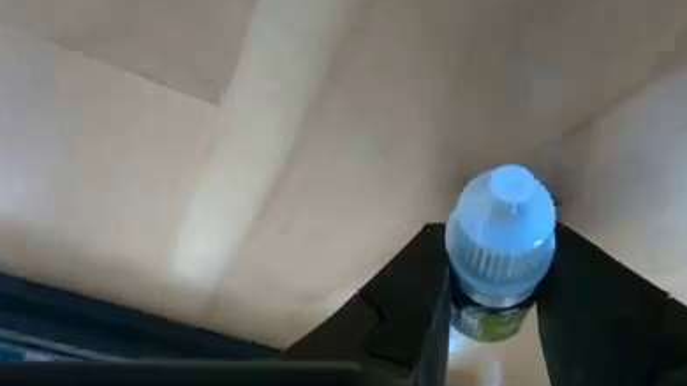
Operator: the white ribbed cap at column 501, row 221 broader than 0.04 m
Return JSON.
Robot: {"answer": false}
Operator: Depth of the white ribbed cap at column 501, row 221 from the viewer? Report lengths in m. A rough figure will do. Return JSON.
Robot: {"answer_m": 0.08}
